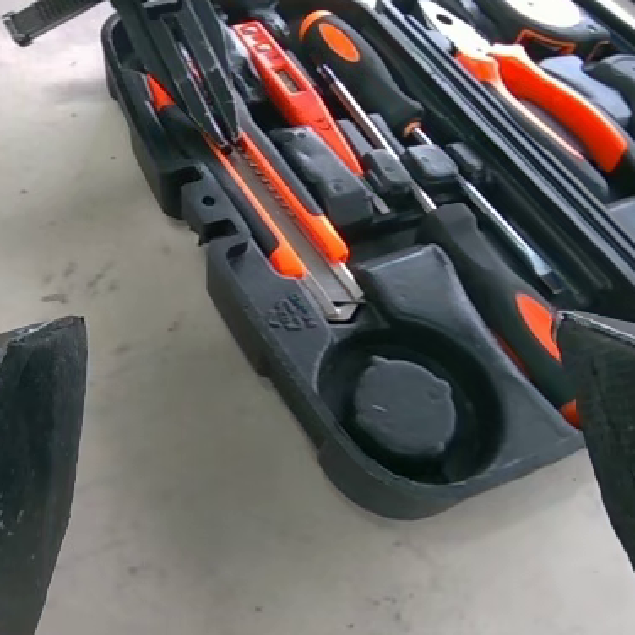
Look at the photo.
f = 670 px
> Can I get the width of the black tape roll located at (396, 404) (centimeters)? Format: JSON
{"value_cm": 3.2}
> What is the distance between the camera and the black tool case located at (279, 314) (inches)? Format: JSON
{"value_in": 8.4}
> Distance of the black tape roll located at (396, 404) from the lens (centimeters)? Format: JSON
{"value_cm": 20.7}
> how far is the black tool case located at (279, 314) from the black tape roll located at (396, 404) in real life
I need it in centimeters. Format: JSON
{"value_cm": 4.6}
